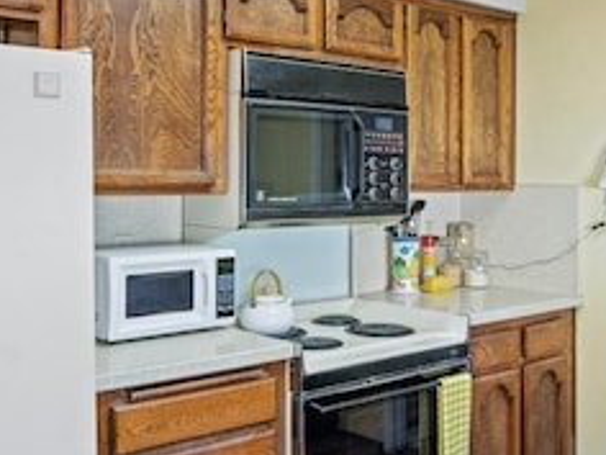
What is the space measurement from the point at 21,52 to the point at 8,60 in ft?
0.12

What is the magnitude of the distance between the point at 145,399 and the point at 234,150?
0.83 m

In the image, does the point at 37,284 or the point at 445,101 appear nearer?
the point at 37,284

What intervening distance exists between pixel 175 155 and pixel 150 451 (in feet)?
2.85

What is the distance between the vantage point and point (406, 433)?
2720 millimetres

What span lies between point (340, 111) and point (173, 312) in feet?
2.92

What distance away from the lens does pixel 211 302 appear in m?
2.59

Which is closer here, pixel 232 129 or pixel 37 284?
pixel 37 284

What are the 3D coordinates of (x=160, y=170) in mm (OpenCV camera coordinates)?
(-432, -175, 2477)

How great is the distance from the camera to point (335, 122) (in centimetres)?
280

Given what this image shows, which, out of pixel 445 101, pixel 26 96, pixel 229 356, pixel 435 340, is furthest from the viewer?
pixel 445 101

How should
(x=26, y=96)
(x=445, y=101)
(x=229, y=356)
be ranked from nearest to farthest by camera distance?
(x=26, y=96) → (x=229, y=356) → (x=445, y=101)

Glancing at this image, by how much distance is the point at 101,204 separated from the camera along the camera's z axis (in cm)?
271

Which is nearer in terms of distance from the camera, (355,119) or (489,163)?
(355,119)

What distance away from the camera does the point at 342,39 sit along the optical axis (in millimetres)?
2932

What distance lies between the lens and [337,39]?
2.91m

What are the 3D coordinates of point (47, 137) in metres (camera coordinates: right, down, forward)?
(-0.60, -0.21, 1.91)

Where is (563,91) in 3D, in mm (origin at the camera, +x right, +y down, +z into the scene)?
(1117, -586, 3432)

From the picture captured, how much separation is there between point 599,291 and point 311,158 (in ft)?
4.66

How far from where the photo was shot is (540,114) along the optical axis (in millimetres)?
3526

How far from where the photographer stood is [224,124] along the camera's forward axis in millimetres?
2598

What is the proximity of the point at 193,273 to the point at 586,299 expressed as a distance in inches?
68.6
